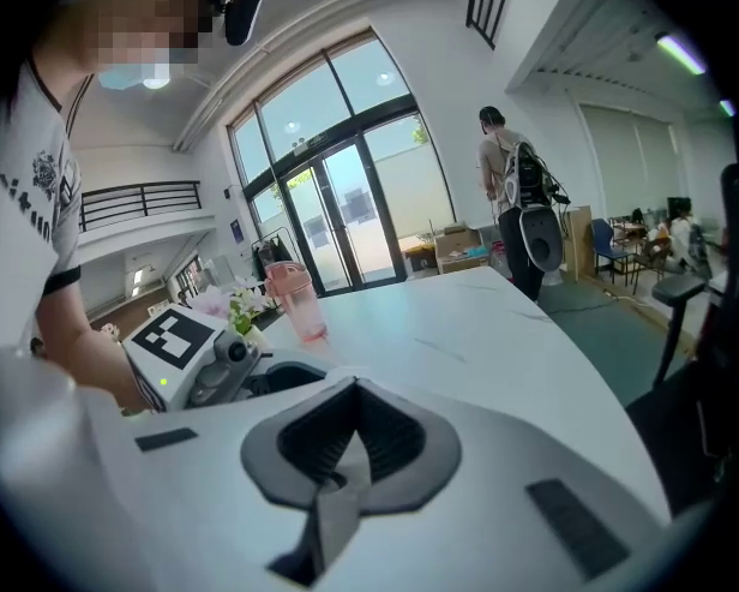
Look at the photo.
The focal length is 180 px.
Work out how far the spot at [493, 298] is from the camera's viewpoint. Measure in cm. Answer in JSON. Answer: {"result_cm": 33.9}
Work out how far the spot at [372, 257] is from the camera's viewpoint. Measure in cm. Answer in JSON. Answer: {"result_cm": 286.5}
Work out how far the spot at [209, 275] is from the camera's viewpoint. Measure in cm. Answer in JSON. Answer: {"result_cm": 329.2}
Work out how far the spot at [296, 339] is from the camera's viewpoint. Measure in cm. Answer in JSON. Answer: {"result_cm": 41.8}
Work out how far the spot at [286, 297] is from the camera's viewpoint. Measure in cm. Answer in JSON. Answer: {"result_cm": 34.4}
Work out how far the spot at [410, 191] is from the camera's viewpoint. Measure in cm. Answer in JSON. Answer: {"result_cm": 228.7}
60 centimetres — is the spot at [349, 326] closer than that to the camera? Answer in JSON. Answer: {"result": true}
